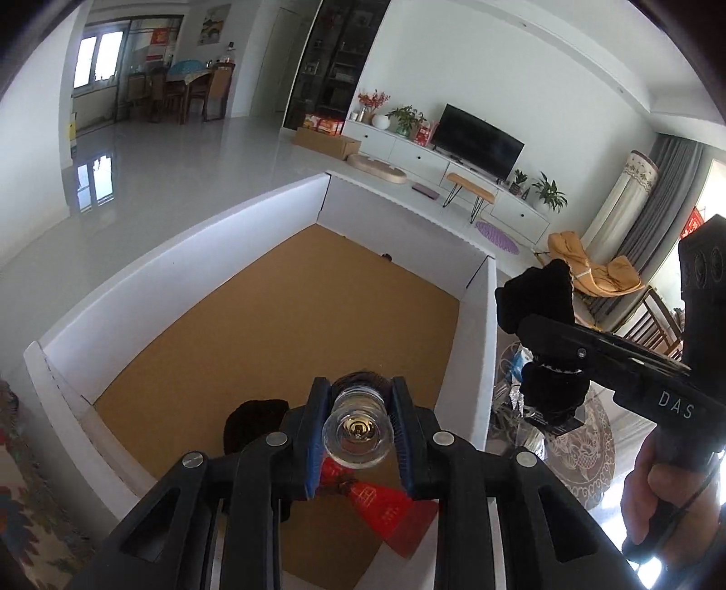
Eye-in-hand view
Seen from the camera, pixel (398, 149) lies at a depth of 2.50m.
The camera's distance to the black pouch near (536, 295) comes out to 0.13m.
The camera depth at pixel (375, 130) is 2.46m.
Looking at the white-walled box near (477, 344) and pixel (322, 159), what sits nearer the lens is the white-walled box near (477, 344).
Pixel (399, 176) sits 2.41m from the camera.
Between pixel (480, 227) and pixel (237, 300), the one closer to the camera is pixel (237, 300).
